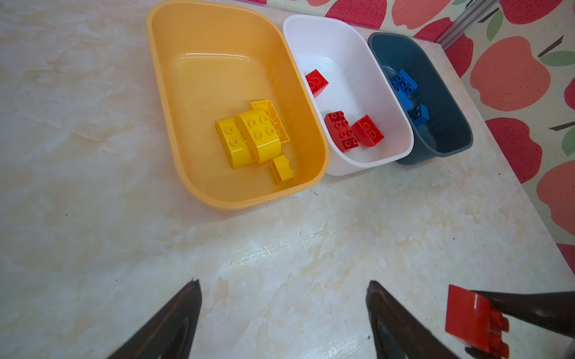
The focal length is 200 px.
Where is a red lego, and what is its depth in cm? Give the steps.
Pixel: (366, 131)
Opposite edges: (358, 120), (375, 145)
Span in the image = √((375 - 358)² + (145 - 120)²) = 30 px
Physical span ≈ 4.9 cm
Depth = focal length · physical span / span in the image = 200 · 4.9 / 30 = 32.7 cm
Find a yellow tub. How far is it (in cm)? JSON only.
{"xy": [224, 64], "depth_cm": 30.4}
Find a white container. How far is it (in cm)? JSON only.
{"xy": [328, 46], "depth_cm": 37.1}
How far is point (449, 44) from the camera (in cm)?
65.5
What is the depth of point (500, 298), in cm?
14.5
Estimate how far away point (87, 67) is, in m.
0.239
